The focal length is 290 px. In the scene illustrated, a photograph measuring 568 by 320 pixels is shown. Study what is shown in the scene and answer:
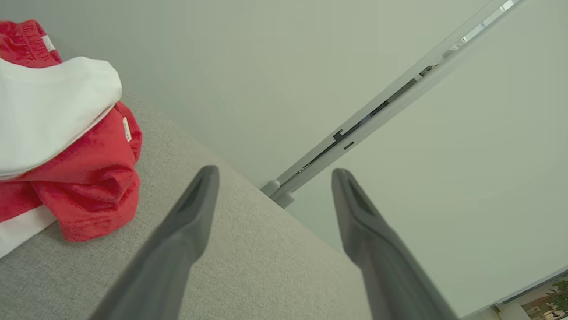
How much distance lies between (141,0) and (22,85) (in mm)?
593

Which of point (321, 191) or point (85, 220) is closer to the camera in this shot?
point (85, 220)

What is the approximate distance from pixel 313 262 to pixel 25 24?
0.503m

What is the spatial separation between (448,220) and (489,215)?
0.453ft

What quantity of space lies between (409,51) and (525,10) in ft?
0.928

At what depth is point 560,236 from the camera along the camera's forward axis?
42.27 inches

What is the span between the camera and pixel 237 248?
35.4 centimetres

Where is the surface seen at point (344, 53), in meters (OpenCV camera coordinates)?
(0.156, -0.274, 0.742)

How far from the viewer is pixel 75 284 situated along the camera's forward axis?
19.6cm

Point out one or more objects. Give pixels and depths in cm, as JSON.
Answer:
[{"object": "garment", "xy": [9, 112], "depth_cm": 15.9}]

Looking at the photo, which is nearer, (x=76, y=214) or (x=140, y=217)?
(x=76, y=214)

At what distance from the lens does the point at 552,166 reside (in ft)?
3.026

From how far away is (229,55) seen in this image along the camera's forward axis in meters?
0.727

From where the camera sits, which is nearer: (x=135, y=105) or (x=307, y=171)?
(x=135, y=105)

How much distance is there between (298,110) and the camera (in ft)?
2.662

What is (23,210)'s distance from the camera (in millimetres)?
187

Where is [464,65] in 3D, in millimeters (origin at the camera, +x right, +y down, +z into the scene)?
(472, -248, 764)

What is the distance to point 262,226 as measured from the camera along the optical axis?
1.424 ft
